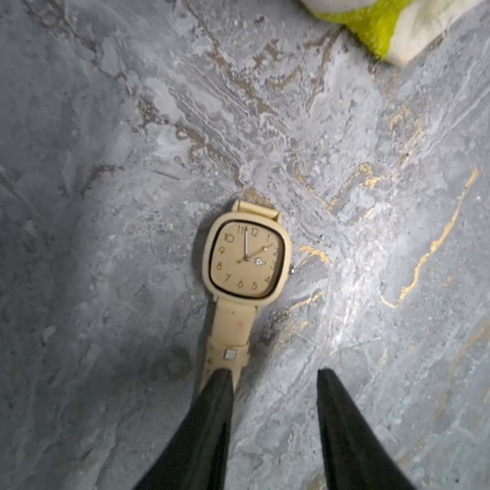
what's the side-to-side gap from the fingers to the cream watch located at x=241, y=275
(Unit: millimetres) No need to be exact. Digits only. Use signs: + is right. -15
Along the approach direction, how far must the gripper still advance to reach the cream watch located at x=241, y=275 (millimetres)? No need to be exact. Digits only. 29
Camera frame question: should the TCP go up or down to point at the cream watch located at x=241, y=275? up
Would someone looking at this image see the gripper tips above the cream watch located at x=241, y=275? no
